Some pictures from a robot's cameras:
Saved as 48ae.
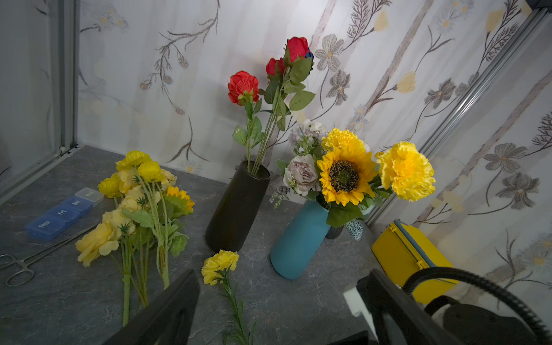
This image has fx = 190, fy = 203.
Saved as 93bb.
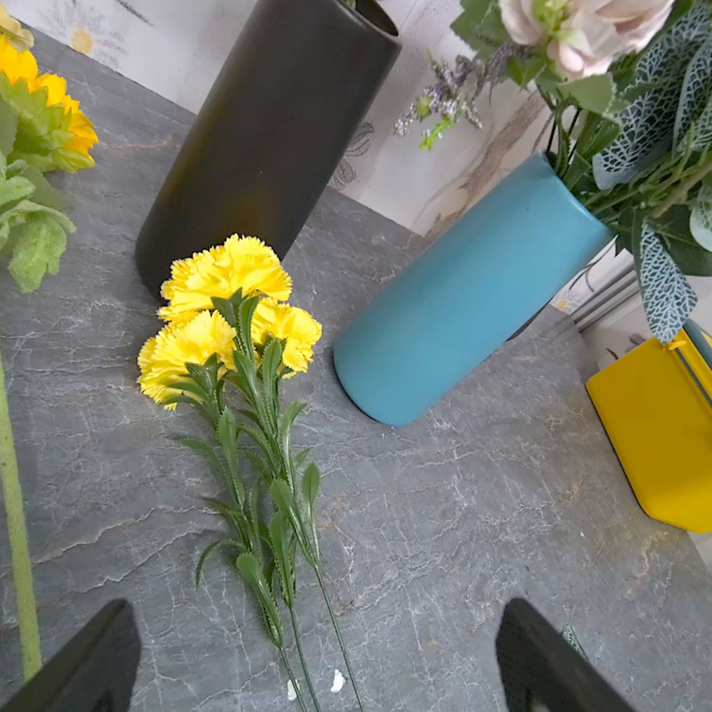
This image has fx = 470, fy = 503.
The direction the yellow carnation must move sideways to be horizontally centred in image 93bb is right.
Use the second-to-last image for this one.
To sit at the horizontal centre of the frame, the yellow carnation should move left.
